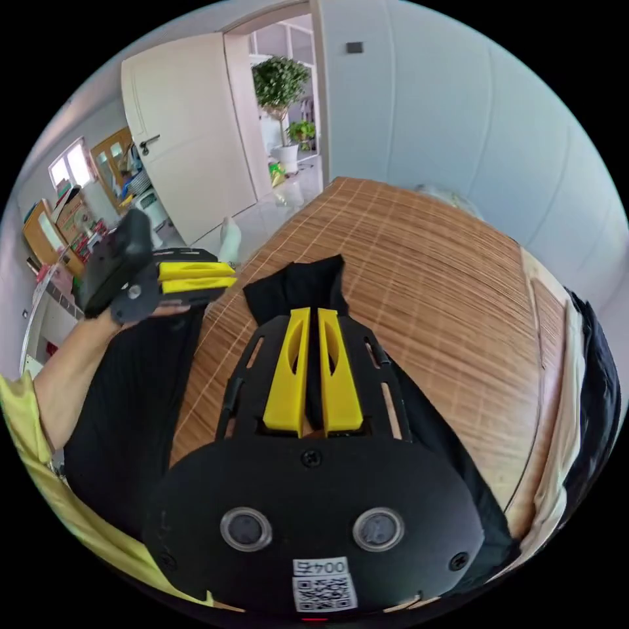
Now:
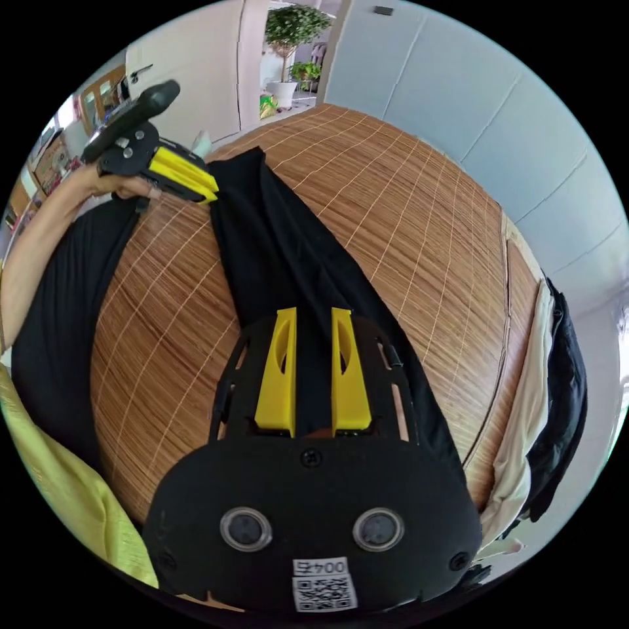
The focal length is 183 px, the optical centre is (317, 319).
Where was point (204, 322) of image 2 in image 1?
hidden
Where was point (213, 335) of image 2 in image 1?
hidden
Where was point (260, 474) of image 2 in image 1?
on the gripper
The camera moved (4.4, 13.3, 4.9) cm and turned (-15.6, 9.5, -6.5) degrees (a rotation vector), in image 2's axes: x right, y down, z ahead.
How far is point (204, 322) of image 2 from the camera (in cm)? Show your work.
In image 1: hidden, so can't triangulate
Depth ~ 23.3 cm
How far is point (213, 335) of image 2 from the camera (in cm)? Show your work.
In image 1: hidden, so can't triangulate
Depth ~ 23.1 cm
